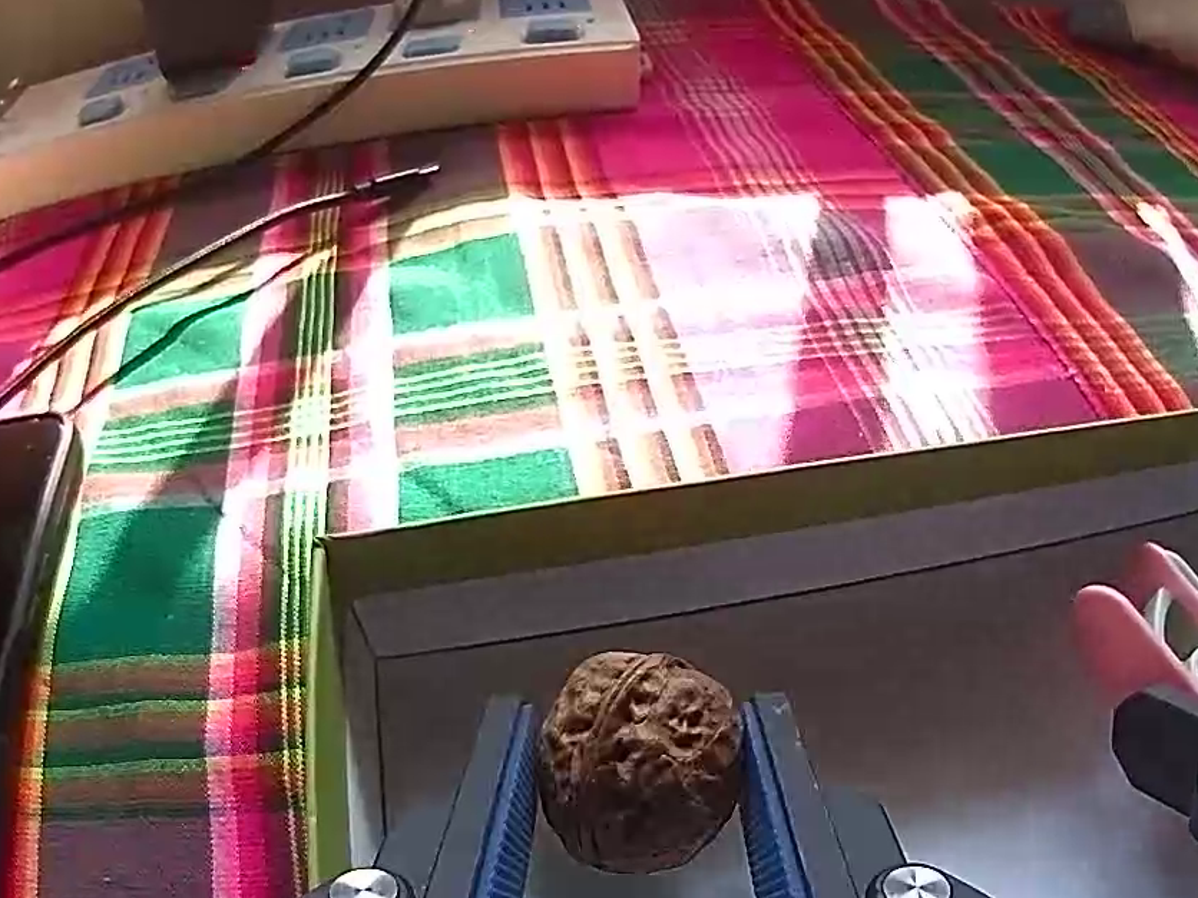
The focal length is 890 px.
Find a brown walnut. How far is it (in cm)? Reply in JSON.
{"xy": [639, 782], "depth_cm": 10.5}
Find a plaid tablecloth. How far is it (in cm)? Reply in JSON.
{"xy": [636, 267], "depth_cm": 22.3}
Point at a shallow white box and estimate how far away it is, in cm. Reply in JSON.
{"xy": [923, 577], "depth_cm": 16.1}
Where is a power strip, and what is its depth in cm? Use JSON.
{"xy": [307, 88], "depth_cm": 25.6}
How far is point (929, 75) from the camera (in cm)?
32.2
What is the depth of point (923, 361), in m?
0.203
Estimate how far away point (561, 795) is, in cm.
11.1
